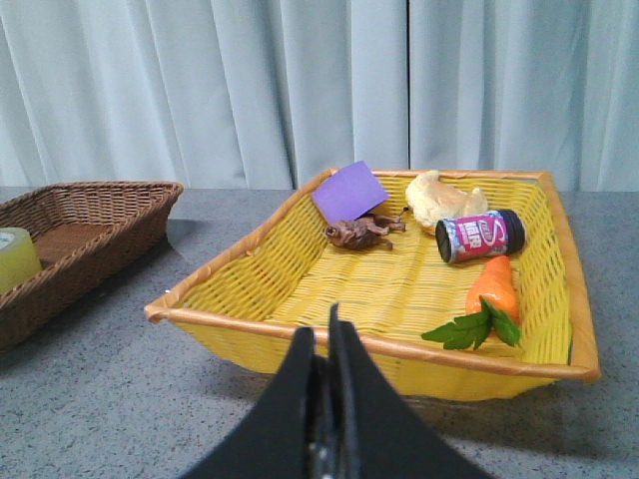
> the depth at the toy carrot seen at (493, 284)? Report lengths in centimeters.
40.1 cm
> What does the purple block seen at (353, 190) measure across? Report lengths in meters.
0.079 m
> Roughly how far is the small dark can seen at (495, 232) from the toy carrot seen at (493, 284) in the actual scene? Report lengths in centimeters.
12.1 cm
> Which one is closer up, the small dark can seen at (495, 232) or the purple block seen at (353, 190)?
the small dark can
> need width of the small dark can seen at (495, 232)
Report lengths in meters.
0.044 m
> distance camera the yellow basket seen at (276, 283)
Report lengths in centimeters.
48.8 cm
